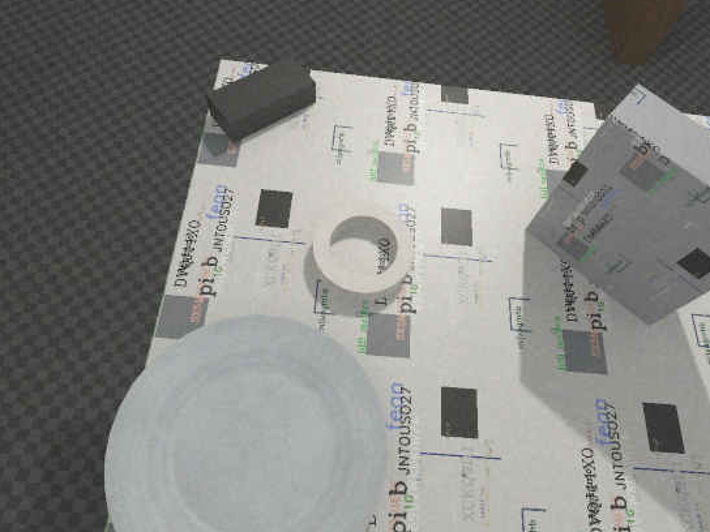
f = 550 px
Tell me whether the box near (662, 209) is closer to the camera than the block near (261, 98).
yes
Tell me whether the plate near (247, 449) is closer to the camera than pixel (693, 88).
yes
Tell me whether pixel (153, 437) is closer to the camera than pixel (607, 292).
yes
